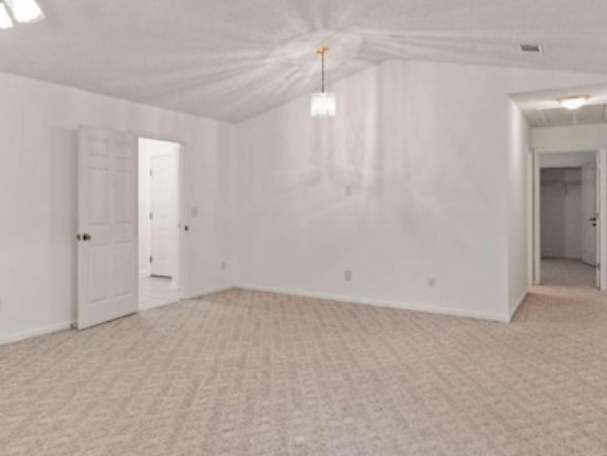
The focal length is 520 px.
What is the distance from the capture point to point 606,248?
26.4 feet

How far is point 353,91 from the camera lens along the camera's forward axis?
647 centimetres

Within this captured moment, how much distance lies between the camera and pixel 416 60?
19.7 ft

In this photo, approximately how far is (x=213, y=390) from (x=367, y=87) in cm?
426

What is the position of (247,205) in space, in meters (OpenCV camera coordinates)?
(-0.83, -0.33, 7.35)

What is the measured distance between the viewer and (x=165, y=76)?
495 cm

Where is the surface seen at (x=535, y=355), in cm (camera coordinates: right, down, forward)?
(188, 104, 461)

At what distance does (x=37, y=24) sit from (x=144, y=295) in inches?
161

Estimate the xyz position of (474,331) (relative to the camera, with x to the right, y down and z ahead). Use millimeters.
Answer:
(1630, 995, 5374)

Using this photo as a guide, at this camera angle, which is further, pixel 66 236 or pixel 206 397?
pixel 66 236

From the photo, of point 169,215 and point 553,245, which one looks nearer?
point 169,215

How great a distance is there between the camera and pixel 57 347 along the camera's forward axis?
4.30 metres

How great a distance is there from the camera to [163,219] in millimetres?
8194

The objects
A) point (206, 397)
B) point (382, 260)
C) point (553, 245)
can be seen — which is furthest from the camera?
point (553, 245)

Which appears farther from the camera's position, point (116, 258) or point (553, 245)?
point (553, 245)

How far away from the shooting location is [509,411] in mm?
3382

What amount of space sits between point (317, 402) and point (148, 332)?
7.23ft

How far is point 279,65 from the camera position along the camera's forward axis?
532 centimetres

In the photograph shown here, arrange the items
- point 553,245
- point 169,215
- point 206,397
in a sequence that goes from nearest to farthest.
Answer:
point 206,397, point 169,215, point 553,245

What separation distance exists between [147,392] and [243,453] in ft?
3.43

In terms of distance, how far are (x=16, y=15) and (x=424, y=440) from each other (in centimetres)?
297

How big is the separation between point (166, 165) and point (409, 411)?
19.2 feet

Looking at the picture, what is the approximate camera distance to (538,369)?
4230 millimetres
